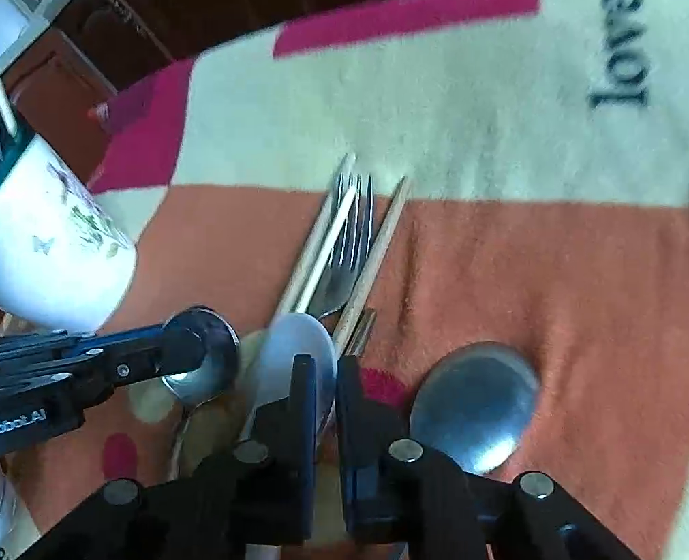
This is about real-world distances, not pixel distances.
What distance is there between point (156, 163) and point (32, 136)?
12.7cm

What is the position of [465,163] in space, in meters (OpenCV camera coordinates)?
(0.051, -0.049, 0.168)

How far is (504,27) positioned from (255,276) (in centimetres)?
16.6

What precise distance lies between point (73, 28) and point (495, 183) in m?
1.283

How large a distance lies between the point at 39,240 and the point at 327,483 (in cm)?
20.1

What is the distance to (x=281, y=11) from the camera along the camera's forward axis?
64.4 cm

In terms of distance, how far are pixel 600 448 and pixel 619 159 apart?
101 millimetres

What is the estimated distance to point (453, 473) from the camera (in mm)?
74

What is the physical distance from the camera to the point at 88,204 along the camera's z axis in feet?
0.764

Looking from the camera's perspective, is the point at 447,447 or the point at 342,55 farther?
the point at 342,55

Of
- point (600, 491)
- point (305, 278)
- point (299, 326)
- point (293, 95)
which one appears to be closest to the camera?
point (600, 491)

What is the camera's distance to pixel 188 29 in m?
0.764

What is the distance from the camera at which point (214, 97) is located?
266 millimetres

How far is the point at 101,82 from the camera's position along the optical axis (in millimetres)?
1049

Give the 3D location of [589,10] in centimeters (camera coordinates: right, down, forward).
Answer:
(10.3, -10.8, 12.4)

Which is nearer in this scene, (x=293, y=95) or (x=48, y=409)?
(x=48, y=409)

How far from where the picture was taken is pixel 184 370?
172mm

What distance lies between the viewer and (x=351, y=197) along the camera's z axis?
0.590ft

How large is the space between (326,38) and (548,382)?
202 millimetres

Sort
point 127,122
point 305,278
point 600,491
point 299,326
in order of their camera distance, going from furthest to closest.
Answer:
point 127,122, point 305,278, point 299,326, point 600,491

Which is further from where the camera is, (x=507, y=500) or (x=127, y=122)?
(x=127, y=122)

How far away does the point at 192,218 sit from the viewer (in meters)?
0.259

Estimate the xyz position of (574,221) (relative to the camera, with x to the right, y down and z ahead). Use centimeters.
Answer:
(8.4, -2.0, 13.7)
